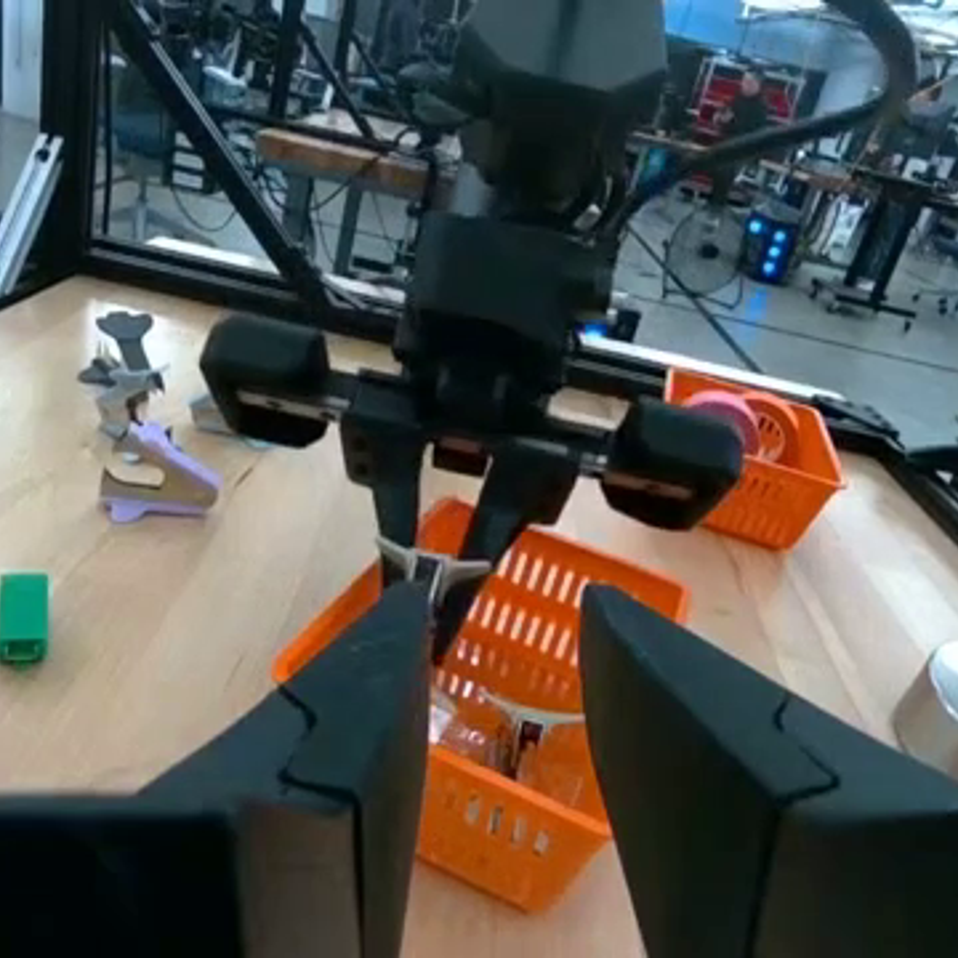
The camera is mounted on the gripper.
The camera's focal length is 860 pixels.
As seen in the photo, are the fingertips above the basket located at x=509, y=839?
yes
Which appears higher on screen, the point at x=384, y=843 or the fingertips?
the fingertips
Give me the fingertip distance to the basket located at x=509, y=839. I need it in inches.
6.5 in
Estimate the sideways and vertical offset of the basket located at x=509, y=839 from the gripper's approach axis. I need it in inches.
0.5 in to the right, 5.1 in down
